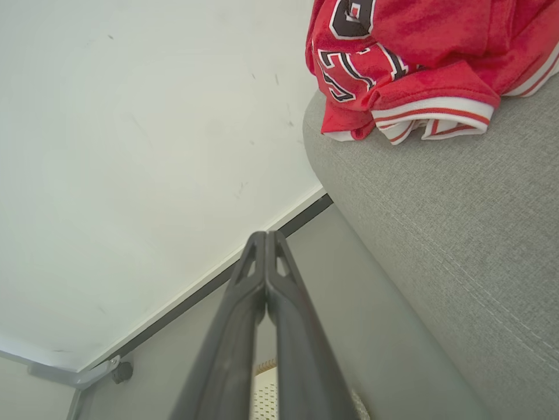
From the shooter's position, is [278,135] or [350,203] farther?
[278,135]

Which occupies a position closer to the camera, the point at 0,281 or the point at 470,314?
the point at 470,314

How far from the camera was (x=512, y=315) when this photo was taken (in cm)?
15.4

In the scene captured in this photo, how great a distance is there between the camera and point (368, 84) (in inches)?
9.72

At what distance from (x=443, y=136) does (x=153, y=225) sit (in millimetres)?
661

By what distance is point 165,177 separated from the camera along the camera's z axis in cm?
64.7

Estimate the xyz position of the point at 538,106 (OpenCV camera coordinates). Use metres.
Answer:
(0.170, -0.068, 0.184)

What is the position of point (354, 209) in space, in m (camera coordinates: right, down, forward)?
(0.088, -0.001, 0.336)

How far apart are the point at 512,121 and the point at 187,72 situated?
20.71 inches

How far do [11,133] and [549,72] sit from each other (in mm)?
787

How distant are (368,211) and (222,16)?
0.447 meters

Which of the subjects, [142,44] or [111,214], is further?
[111,214]

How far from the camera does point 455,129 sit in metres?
0.219

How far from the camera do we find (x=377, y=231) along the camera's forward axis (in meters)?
0.291

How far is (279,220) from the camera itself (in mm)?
765

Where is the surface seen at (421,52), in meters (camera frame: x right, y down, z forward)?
(0.097, -0.107, 0.198)

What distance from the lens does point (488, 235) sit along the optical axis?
176mm

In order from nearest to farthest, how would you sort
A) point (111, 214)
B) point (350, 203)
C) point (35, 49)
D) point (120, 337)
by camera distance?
1. point (350, 203)
2. point (35, 49)
3. point (111, 214)
4. point (120, 337)

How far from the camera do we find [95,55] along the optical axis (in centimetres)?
50.4

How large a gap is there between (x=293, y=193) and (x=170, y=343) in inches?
23.61

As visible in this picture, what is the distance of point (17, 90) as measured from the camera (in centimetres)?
50.4

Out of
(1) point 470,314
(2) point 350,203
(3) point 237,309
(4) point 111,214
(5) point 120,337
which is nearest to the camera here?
(3) point 237,309

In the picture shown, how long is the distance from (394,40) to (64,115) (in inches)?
23.69
